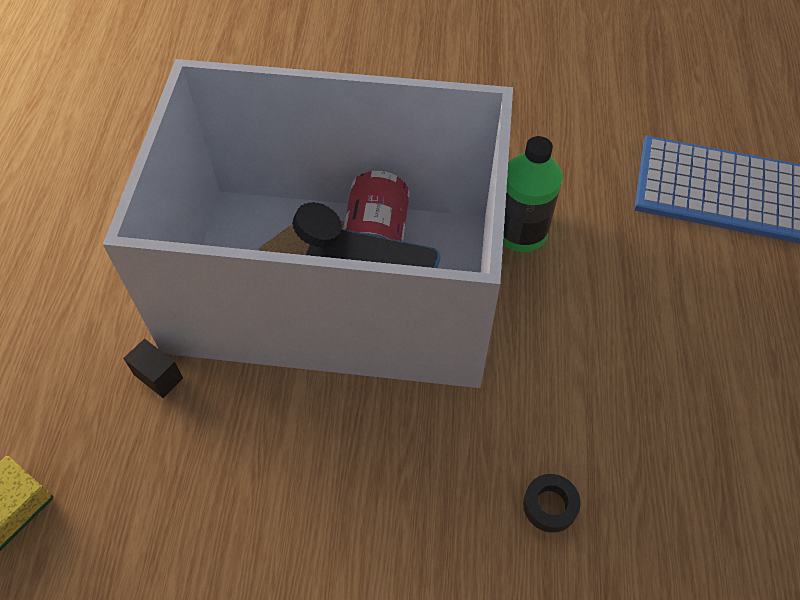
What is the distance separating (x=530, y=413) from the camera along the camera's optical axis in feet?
2.983

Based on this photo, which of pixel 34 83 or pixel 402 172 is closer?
pixel 402 172

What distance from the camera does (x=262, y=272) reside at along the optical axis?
2.534 feet

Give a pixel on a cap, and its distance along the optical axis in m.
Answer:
(317, 224), 0.900 m

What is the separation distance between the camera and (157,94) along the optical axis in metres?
1.182

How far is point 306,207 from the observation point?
90.9 centimetres

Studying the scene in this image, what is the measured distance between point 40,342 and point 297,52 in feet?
1.897

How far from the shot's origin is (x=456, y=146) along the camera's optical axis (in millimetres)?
951

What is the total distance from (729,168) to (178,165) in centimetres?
71.9

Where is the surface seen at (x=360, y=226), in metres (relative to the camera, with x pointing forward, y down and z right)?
(0.931, -0.086, -0.046)

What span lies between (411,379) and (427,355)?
0.065 m

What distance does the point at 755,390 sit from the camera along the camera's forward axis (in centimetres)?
92.4

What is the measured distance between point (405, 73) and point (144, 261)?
581mm

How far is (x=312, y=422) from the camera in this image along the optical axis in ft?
2.965

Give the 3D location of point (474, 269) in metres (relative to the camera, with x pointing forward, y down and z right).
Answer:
(1.011, -0.039, 0.094)

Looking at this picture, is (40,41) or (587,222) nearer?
(587,222)

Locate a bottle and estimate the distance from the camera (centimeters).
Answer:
(531,196), 93.5 centimeters

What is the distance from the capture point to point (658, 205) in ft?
3.449

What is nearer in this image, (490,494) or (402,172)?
(490,494)
